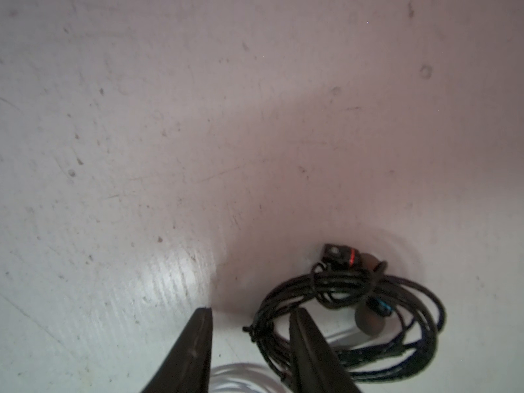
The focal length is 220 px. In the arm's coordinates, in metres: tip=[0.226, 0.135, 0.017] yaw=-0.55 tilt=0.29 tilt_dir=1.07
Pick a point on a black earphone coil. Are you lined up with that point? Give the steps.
Black earphone coil: at (359, 296)
Where the gripper would land: (256, 309)
Error right in the image ≈ 0.042 m
Error up in the image ≈ 0.013 m
Image right, in the arm's axes = (cos(yaw), sin(yaw)) = (cos(-0.55), sin(-0.55)) = (0.853, -0.523)
Image up, in the arm's axes = (-sin(yaw), cos(yaw)) = (0.523, 0.853)
Move = error right × image right + error up × image up = 0.042 × (0.853, -0.523) + 0.013 × (0.523, 0.853) = (0.043, -0.011) m
Target = tip + move = (0.226, 0.135) + (0.043, -0.011) = (0.269, 0.124) m
Distance to move = √(0.043² + (-0.011)²) = 0.044 m
Lined up (within 0.02 m)? 0.044 ≥ 0.02, so no
